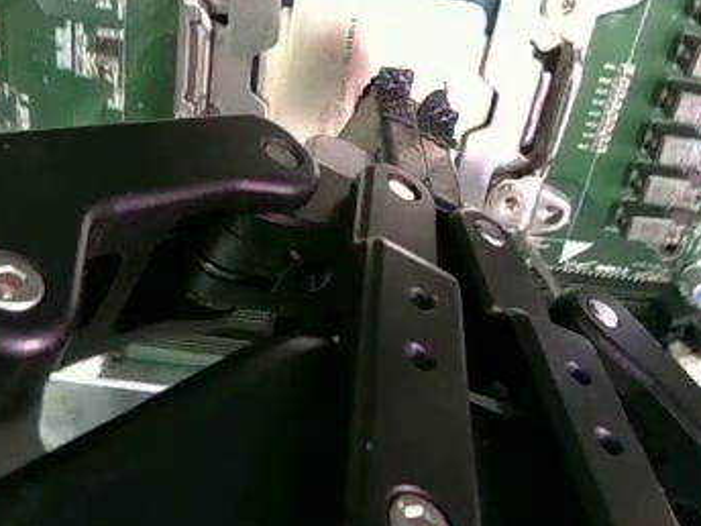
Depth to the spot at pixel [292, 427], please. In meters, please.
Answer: 0.078 m.
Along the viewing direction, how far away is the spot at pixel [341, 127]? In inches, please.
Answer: 6.7 in.
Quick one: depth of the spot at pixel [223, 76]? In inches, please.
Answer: 6.5 in.
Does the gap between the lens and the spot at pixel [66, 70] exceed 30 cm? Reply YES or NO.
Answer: NO.
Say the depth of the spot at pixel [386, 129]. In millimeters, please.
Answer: 145 mm.
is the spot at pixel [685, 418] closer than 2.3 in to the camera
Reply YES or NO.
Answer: NO.
